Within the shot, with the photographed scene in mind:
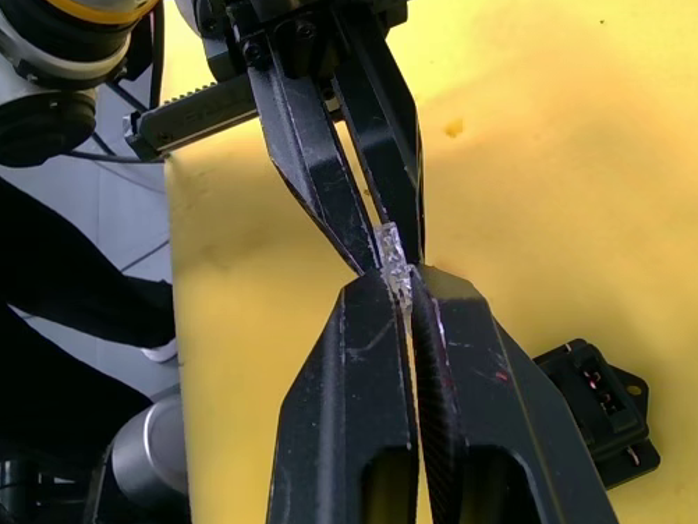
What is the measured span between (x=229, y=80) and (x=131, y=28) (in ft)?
0.450

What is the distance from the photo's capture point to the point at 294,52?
0.400 ft

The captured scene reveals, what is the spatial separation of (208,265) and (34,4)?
0.148 metres

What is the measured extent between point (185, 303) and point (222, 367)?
0.156ft

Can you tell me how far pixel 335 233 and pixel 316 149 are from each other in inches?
0.81

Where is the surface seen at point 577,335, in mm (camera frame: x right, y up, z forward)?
(92, -29, 218)

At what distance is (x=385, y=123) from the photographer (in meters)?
0.118

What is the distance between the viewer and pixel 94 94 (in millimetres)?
285

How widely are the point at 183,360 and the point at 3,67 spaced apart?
0.537 ft

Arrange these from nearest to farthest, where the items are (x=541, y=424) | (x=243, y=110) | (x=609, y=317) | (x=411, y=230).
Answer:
(x=541, y=424) → (x=411, y=230) → (x=243, y=110) → (x=609, y=317)

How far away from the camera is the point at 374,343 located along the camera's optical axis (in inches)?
2.75

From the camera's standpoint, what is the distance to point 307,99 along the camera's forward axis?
0.401 ft

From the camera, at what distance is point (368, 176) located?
112 millimetres

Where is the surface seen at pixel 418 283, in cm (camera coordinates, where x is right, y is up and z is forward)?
(1.1, -0.3, 8.8)

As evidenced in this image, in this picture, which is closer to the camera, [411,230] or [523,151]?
[411,230]

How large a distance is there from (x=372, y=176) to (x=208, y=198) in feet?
0.773

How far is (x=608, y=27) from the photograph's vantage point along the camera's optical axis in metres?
0.279

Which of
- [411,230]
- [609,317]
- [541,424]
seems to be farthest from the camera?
[609,317]

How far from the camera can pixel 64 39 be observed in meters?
0.232

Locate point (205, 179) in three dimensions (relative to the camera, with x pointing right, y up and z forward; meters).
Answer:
(-0.090, 0.052, 0.336)

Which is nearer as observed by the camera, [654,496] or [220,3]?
[220,3]

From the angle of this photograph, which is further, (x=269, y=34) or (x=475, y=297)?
(x=269, y=34)

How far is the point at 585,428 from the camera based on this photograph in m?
0.180
